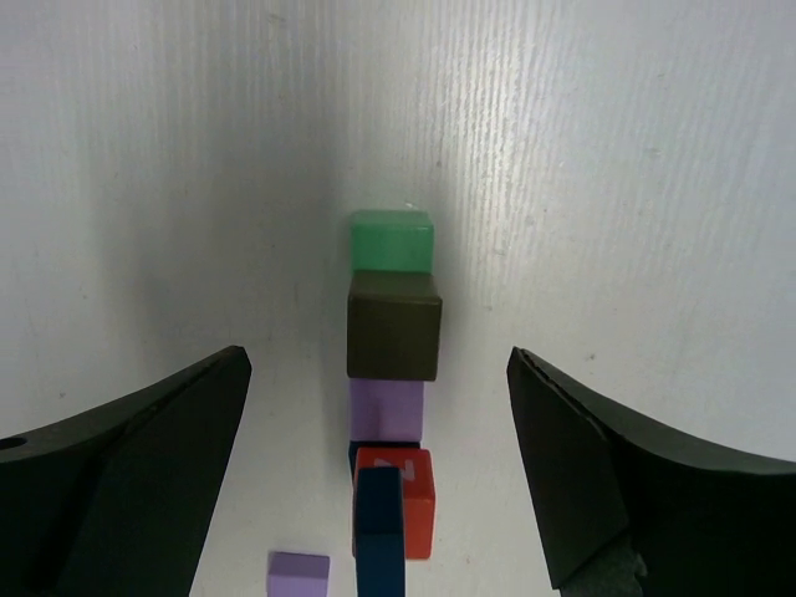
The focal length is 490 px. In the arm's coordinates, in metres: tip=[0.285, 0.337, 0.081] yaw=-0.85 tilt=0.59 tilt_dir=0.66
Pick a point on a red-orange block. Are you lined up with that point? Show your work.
Red-orange block: pixel (413, 460)
Spot straight below the gripper: (377, 355)
Offset right in the picture ~ 0.014 m
Offset up in the picture ~ -0.054 m
Picture right, in the arm's axes = (cos(yaw), sin(yaw)) = (cos(-0.85), sin(-0.85)) = (0.660, -0.751)
Picture up, in the arm's axes = (-sin(yaw), cos(yaw)) = (0.751, 0.660)
Move = offset right * picture right + offset up * picture up = 0.014 * (0.660, -0.751) + (-0.054) * (0.751, 0.660) = (-0.031, -0.046) m
Goal = tip + move = (0.285, 0.337) + (-0.031, -0.046) = (0.254, 0.291) m
Length of the move = sqrt((-0.031)**2 + (-0.046)**2) = 0.055 m
Lined up (within 0.02 m)? 0.055 >= 0.02, so no
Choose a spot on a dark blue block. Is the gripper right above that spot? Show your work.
Dark blue block: pixel (379, 552)
Spot straight below the gripper: (377, 355)
Offset right in the picture ~ 0.000 m
Offset up in the picture ~ -0.051 m
Picture right, in the arm's axes = (cos(yaw), sin(yaw)) = (cos(-0.85), sin(-0.85)) = (0.660, -0.751)
Picture up, in the arm's axes = (-sin(yaw), cos(yaw)) = (0.751, 0.660)
Move = offset right * picture right + offset up * picture up = 0.000 * (0.660, -0.751) + (-0.051) * (0.751, 0.660) = (-0.038, -0.034) m
Goal = tip + move = (0.285, 0.337) + (-0.038, -0.034) = (0.247, 0.303) m
Length of the move = sqrt((-0.038)**2 + (-0.034)**2) = 0.051 m
Lined up (within 0.02 m)? 0.051 >= 0.02, so no
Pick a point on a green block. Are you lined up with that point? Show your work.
Green block: pixel (391, 241)
Spot straight below the gripper: (377, 355)
Offset right in the picture ~ 0.005 m
Offset up in the picture ~ 0.032 m
Picture right, in the arm's axes = (cos(yaw), sin(yaw)) = (cos(-0.85), sin(-0.85)) = (0.660, -0.751)
Picture up, in the arm's axes = (-sin(yaw), cos(yaw)) = (0.751, 0.660)
Move = offset right * picture right + offset up * picture up = 0.005 * (0.660, -0.751) + 0.032 * (0.751, 0.660) = (0.027, 0.017) m
Goal = tip + move = (0.285, 0.337) + (0.027, 0.017) = (0.312, 0.354) m
Length of the move = sqrt(0.027**2 + 0.017**2) = 0.032 m
Lined up (within 0.02 m)? 0.032 >= 0.02, so no
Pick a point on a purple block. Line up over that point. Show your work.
Purple block: pixel (386, 407)
Spot straight below the gripper: (377, 355)
Offset right in the picture ~ 0.004 m
Offset up in the picture ~ -0.035 m
Picture right, in the arm's axes = (cos(yaw), sin(yaw)) = (cos(-0.85), sin(-0.85)) = (0.660, -0.751)
Picture up, in the arm's axes = (-sin(yaw), cos(yaw)) = (0.751, 0.660)
Move = offset right * picture right + offset up * picture up = 0.004 * (0.660, -0.751) + (-0.035) * (0.751, 0.660) = (-0.024, -0.026) m
Goal = tip + move = (0.285, 0.337) + (-0.024, -0.026) = (0.261, 0.311) m
Length of the move = sqrt((-0.024)**2 + (-0.026)**2) = 0.035 m
Lined up to begin with (within 0.02 m)? 0.035 >= 0.02, so no
